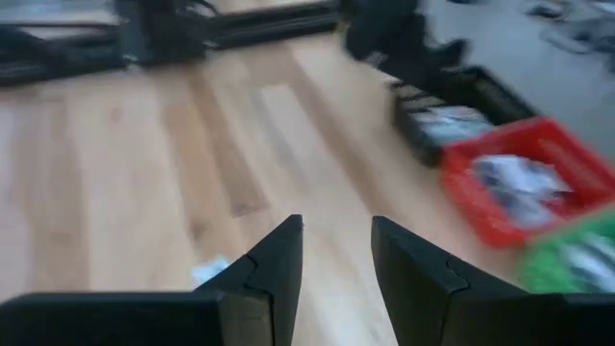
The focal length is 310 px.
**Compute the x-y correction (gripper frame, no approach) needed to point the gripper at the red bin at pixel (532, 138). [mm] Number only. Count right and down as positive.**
254, 35

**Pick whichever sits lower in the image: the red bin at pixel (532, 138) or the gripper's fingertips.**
the gripper's fingertips

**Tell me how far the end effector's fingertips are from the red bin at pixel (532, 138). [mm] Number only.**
368

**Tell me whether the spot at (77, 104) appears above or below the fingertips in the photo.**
above

